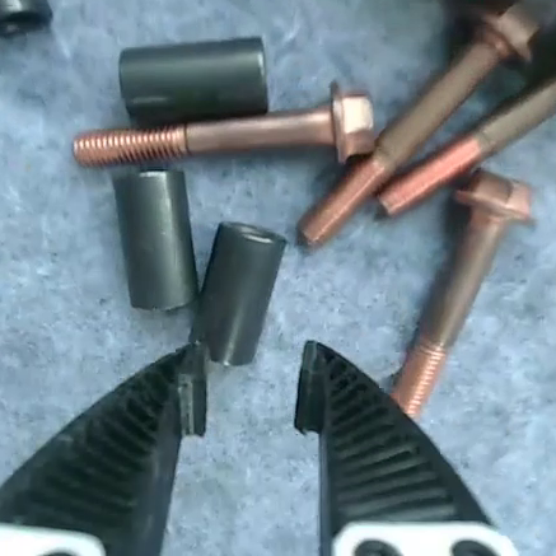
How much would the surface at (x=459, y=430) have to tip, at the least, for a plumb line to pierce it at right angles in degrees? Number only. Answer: 0
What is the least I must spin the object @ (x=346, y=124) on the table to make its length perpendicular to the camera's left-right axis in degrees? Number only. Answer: 88
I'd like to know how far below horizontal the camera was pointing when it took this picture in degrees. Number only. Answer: 78
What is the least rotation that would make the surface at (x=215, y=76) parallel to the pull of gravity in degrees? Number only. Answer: 81
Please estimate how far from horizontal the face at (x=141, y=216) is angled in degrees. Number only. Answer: 16
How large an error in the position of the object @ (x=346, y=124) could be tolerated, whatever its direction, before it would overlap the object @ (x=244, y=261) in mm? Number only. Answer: 16
